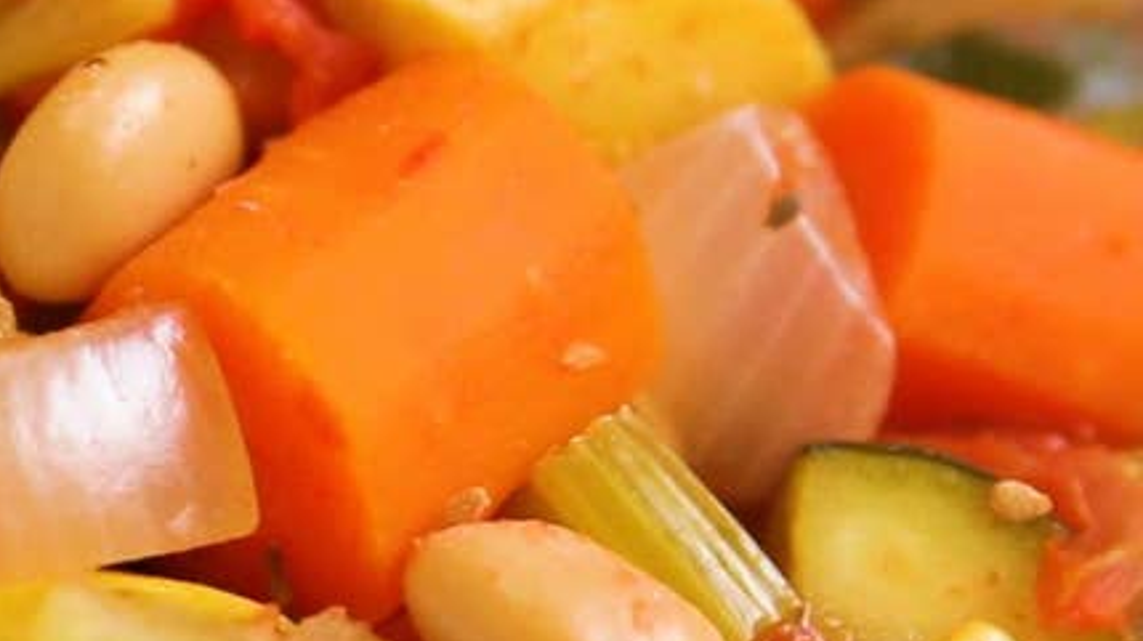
**Question:** What's the depth of the orange carrot chunk at [408, 317] in this frame? I need it in millimetres. Answer in a sentence.
**Answer:** Looking through the camera, the orange carrot chunk at [408, 317] is about 180 mm away.

**Question:** How wide must the gripper open to fit around the orange carrot chunk at [408, 317]? I need it in millimetres. Answer in a sentence.
**Answer:** The estimated width of the orange carrot chunk at [408, 317] is 20 mm.

